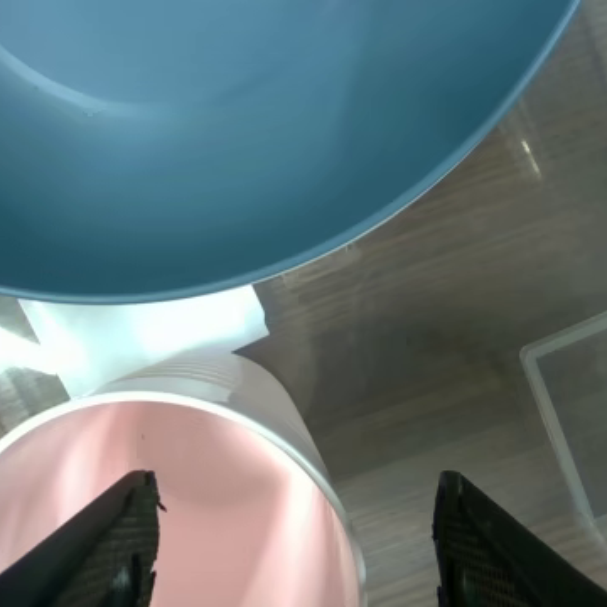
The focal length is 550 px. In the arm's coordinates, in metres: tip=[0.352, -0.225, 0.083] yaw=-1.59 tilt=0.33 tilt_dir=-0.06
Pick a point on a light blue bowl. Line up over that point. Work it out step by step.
Light blue bowl: at (71, 150)
Where the gripper would land: (294, 371)
Error right in the image ~ -0.061 m
Error up in the image ~ 0.068 m
Image right, in the arm's axes = (cos(yaw), sin(yaw)) = (cos(-1.59), sin(-1.59)) = (-0.019, -1.000)
Image up, in the arm's axes = (-sin(yaw), cos(yaw)) = (1.000, -0.019)
Move = error right * image right + error up * image up = -0.061 * (-0.019, -1.000) + 0.068 * (1.000, -0.019) = (0.069, 0.060) m
Goal = tip + move = (0.352, -0.225) + (0.069, 0.060) = (0.421, -0.165) m
Distance to move = sqrt(0.069**2 + 0.060**2) = 0.091 m
Lined up to begin with (within 0.02 m)? 0.091 >= 0.02, so no
